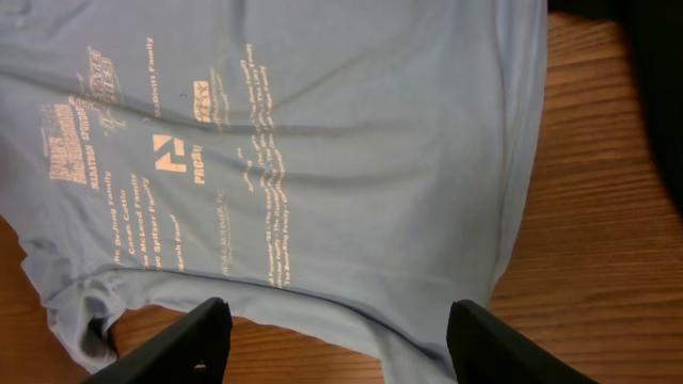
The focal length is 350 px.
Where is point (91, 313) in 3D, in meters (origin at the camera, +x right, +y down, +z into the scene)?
(-0.322, 0.160, 0.446)

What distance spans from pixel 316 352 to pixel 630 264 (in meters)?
0.266

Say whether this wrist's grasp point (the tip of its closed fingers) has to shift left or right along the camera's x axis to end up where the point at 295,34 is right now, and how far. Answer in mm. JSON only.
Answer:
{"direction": "left", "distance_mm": 37}

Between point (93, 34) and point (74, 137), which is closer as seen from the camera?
point (93, 34)

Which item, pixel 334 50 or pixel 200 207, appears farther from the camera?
pixel 200 207

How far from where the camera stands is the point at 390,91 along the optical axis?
275 mm

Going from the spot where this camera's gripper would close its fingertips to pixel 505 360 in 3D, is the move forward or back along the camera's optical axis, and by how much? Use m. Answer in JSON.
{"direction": "back", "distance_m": 0.030}

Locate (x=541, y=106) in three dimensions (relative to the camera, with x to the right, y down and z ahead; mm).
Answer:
(142, -59, 240)

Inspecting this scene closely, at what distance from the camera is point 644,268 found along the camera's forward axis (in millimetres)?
233

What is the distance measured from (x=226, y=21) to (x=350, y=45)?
12.3 centimetres

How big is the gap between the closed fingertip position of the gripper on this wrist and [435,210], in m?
0.199

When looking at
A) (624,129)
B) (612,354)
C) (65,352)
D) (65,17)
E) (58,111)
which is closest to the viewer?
(624,129)

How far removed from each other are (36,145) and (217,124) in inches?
11.05

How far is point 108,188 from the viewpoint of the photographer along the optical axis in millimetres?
401

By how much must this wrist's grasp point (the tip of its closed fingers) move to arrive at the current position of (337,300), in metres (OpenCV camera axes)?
(0.000, 0.067, 0.225)

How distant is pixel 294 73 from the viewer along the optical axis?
300 millimetres

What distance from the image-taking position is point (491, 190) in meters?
0.260

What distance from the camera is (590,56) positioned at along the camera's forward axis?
0.225m

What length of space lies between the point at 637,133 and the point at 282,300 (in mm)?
312

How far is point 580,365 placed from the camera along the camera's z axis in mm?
256

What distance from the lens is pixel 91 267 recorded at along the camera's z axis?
43.2 cm

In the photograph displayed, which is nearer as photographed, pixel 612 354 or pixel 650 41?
pixel 650 41

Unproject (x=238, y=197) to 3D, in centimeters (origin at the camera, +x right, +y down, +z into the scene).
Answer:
(-9.8, 0.7, 34.0)

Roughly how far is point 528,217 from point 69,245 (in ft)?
1.716

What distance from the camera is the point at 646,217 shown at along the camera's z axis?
0.229 meters

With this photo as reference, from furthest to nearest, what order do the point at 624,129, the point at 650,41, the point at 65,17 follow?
the point at 65,17 → the point at 624,129 → the point at 650,41

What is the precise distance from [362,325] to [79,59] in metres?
0.420
